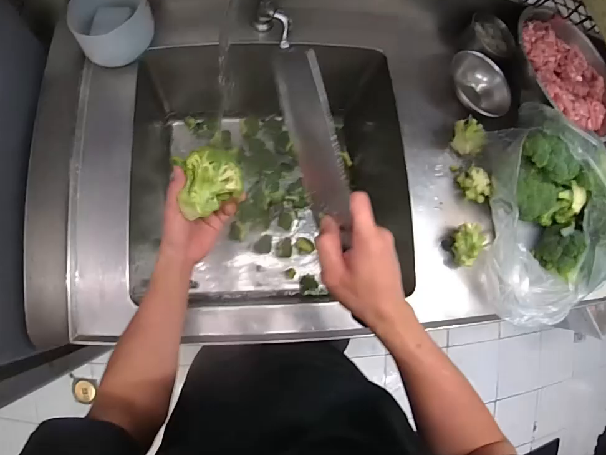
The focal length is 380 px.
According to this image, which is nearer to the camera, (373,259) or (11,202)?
(373,259)

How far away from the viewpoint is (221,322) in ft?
2.05

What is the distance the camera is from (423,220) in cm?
71.1

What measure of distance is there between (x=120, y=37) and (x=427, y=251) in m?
0.71

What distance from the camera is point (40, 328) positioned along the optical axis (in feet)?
1.51

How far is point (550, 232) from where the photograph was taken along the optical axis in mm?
677

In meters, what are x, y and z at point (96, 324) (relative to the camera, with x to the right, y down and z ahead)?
(-0.349, 0.165, 0.572)

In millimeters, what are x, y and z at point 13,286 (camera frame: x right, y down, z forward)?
(-396, 77, 413)

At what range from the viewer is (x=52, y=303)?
516 millimetres

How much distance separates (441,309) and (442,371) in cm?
37.6

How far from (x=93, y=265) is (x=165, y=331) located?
0.24 meters

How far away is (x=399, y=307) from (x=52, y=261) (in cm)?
52.9

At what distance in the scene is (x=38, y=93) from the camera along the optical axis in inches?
18.42

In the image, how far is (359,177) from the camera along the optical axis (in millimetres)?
1066

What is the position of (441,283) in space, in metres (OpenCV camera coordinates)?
(0.279, 0.107, 0.728)

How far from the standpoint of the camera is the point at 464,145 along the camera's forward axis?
691mm

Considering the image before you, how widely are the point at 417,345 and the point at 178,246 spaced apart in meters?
0.34

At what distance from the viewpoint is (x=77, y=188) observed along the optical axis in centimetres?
60.1

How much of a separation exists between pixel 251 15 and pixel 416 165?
0.44 metres
